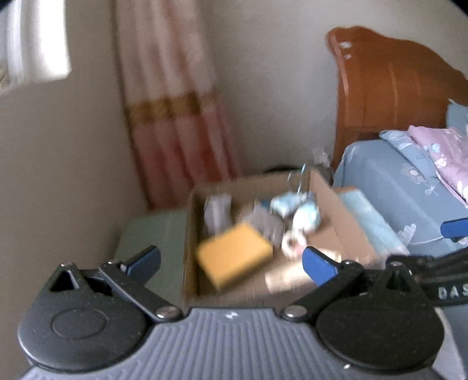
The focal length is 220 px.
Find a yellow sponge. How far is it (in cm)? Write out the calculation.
Position in the image: (226, 256)
Endpoints: (204, 271), (260, 234)
Size in the image = √((260 − 204)² + (271 − 234)²) = 67 px
True size ≈ 10.0 cm
Depth = focal length × true size ÷ size in the image = 220 × 10.0 ÷ 67 = 32.8 cm
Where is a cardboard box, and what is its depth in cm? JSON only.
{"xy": [340, 232], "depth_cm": 33.2}
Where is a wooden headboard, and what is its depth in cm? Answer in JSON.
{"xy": [394, 83], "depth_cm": 83.3}
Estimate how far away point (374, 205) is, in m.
0.789
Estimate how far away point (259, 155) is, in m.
1.173
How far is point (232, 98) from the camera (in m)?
0.984
